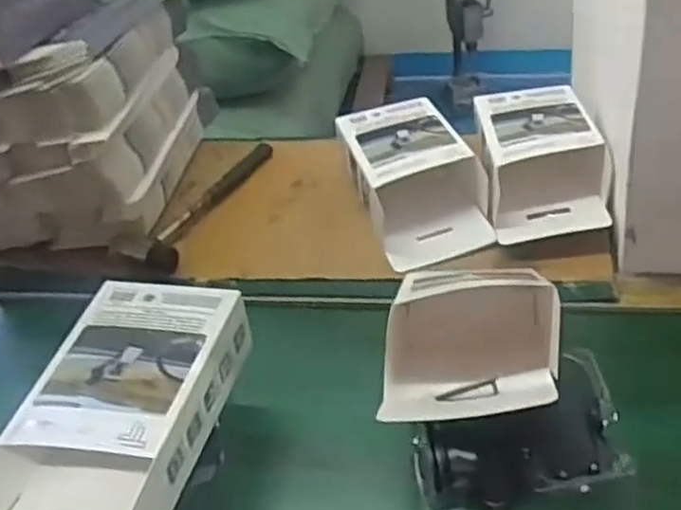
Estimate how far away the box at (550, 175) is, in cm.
92.8
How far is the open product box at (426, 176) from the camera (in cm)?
93.1
